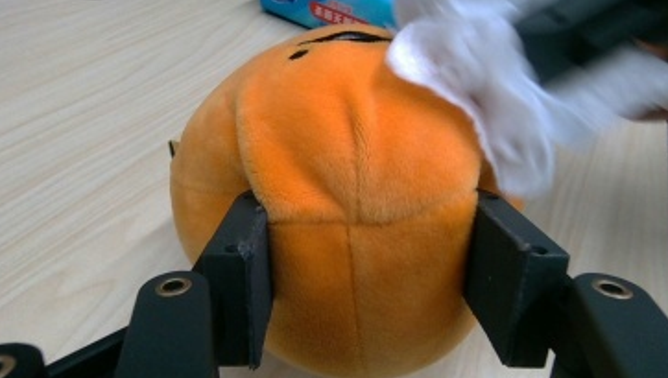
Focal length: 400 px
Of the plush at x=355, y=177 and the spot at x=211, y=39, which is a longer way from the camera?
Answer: the spot at x=211, y=39
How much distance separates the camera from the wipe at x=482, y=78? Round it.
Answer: 4 in
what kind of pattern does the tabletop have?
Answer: light wood grain
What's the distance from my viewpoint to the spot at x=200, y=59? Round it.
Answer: 13 in
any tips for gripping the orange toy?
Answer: squeeze gently, it's soft
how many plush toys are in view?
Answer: just one
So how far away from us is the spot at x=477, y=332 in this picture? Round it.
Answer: 7 in
